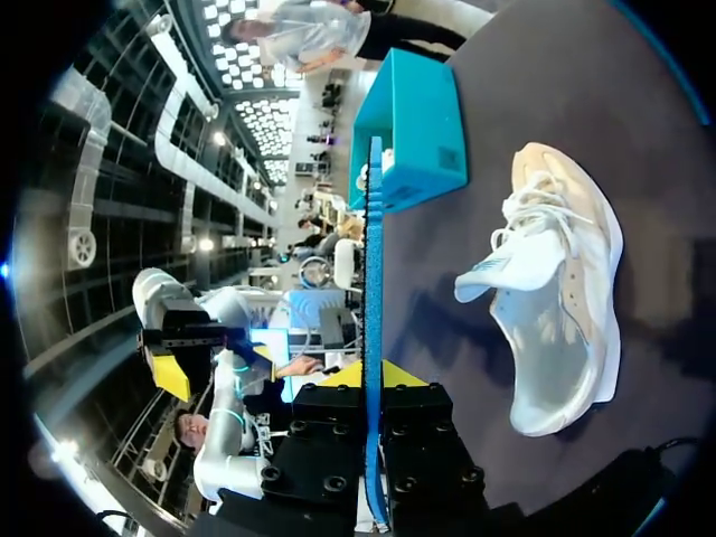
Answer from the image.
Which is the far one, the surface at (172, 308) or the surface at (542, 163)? surface at (172, 308)
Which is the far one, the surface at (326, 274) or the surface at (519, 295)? surface at (326, 274)
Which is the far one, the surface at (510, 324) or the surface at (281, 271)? surface at (281, 271)
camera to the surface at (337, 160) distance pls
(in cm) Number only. 596.0
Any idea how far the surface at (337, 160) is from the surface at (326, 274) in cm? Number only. 417.5
